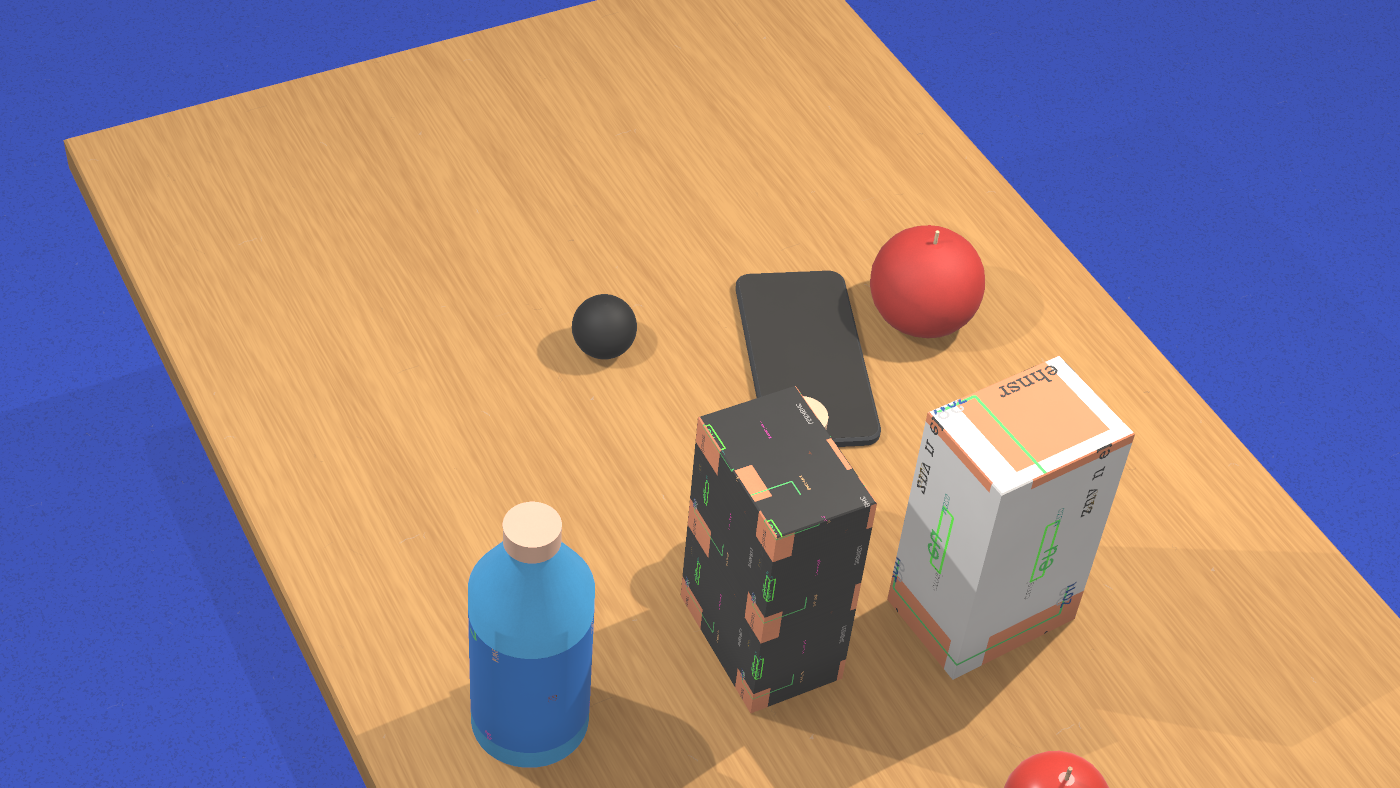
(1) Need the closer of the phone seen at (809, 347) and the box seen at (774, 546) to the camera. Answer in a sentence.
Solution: Checking the phone seen at (809, 347) against the box seen at (774, 546), the one with less depth is the box.
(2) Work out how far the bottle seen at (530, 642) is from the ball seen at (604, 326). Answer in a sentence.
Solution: The straight-line distance between the bottle seen at (530, 642) and the ball seen at (604, 326) is 0.32 meters.
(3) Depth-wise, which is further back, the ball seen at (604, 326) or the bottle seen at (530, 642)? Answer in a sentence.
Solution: From the camera's viewpoint, the farther of the ball seen at (604, 326) and the bottle seen at (530, 642) is the ball.
